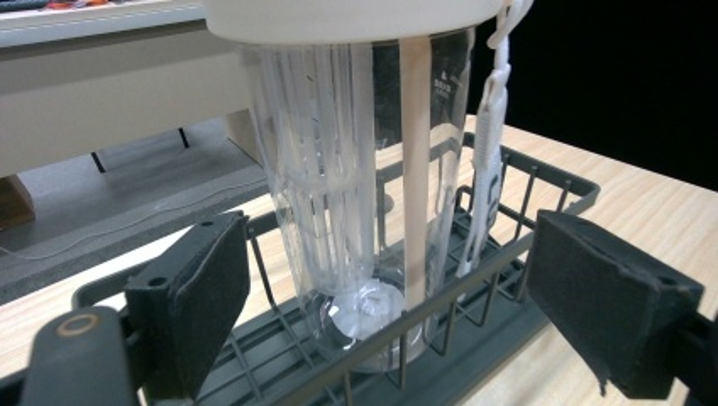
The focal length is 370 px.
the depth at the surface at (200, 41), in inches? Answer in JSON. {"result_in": 49.4}
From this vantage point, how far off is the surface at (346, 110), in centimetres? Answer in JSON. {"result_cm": 10.7}
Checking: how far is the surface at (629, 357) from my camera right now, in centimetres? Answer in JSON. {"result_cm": 6.7}
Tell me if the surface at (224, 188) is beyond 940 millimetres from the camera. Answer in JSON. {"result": true}
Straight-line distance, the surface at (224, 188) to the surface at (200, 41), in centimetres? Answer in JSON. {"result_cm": 60.6}
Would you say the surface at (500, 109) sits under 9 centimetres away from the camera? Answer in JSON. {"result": false}
